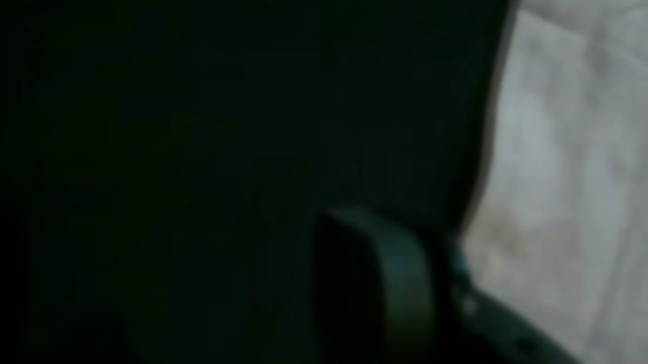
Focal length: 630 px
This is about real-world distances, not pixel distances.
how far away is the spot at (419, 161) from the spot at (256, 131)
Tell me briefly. About 5.7 cm.
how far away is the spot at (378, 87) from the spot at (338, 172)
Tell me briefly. About 3.3 cm.
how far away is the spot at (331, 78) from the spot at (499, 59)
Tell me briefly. About 5.9 cm.
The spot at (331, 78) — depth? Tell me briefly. Estimated at 23.3 cm.
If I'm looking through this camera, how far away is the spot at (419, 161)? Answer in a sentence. I'd say 23.3 cm.
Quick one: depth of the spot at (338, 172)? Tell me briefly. Maybe 22.6 cm.
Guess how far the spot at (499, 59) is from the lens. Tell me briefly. Estimated at 24.7 cm.
